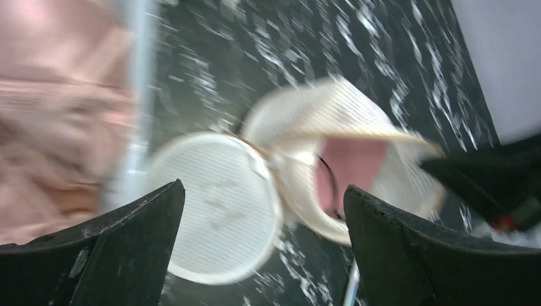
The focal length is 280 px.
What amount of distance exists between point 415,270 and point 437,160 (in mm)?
237

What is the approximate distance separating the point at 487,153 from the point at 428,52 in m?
0.328

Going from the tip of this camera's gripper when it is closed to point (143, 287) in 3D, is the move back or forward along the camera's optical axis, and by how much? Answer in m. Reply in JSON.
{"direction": "back", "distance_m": 0.045}

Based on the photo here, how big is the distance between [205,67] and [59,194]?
0.665 ft

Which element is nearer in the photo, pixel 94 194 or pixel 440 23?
pixel 94 194

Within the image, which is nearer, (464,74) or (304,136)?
(304,136)

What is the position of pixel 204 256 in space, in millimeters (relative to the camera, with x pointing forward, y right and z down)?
(301, -67, 111)

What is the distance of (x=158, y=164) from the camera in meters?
0.294

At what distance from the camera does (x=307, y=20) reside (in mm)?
399

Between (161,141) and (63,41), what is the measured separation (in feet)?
0.473

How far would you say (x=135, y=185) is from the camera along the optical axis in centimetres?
28.3

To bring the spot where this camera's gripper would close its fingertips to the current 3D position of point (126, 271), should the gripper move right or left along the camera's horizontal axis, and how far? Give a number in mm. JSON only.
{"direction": "left", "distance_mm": 45}

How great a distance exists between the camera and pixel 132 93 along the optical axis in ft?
0.661

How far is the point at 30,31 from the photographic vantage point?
0.170 meters

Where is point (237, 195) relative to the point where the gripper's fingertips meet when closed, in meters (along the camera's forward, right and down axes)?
(0.177, -0.031, 0.028)

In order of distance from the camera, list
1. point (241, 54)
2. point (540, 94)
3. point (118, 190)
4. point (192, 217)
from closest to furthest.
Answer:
point (118, 190) < point (192, 217) < point (241, 54) < point (540, 94)

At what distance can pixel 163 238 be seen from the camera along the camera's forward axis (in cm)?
12.4

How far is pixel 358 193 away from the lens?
5.01 inches

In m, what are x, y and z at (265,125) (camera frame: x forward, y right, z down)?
(0.341, -0.001, -0.037)

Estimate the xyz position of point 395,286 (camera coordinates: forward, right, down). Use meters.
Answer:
(0.090, 0.043, 0.043)

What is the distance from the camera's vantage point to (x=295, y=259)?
362mm

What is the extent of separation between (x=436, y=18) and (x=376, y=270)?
0.583 metres

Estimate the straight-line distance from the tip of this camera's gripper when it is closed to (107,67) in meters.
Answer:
0.140

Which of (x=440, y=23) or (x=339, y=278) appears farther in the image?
(x=440, y=23)

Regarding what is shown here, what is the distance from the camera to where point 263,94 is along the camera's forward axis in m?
0.362

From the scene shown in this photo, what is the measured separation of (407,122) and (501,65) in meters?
0.276

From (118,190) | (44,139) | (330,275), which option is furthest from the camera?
(330,275)
